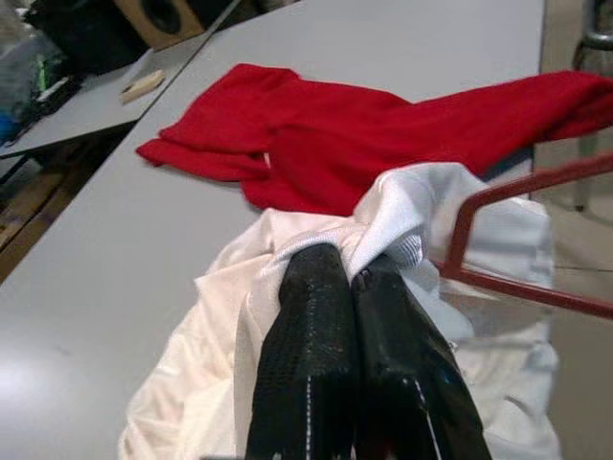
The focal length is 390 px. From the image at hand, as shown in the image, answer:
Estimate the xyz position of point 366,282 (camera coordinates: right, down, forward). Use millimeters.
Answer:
(11, 10, 74)

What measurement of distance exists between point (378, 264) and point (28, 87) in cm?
154.9

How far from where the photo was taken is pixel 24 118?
3.949ft

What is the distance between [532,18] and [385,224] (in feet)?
1.517

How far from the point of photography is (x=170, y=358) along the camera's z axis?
0.288 meters

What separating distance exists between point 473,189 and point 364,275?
0.118 m

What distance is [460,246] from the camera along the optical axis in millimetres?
177

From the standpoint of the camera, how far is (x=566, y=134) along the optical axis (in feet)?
0.960

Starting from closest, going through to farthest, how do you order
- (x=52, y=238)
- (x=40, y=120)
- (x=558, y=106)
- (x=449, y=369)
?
(x=449, y=369), (x=558, y=106), (x=52, y=238), (x=40, y=120)

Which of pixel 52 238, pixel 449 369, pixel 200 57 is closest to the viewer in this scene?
pixel 449 369

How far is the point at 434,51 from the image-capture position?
466mm

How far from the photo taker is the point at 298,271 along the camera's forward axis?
78 millimetres

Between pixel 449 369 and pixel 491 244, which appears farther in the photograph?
pixel 491 244

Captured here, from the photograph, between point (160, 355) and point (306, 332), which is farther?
point (160, 355)

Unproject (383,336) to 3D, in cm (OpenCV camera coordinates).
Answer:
(1.2, 1.7, 6.1)

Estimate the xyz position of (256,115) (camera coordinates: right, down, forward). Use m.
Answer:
(-0.064, -0.140, 0.476)

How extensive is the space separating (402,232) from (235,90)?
565mm

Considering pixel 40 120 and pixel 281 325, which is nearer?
pixel 281 325

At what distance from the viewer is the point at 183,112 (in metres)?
0.702

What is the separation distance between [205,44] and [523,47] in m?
0.730

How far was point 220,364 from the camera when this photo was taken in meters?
0.264

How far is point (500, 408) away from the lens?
212 mm

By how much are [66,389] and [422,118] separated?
1.413 feet
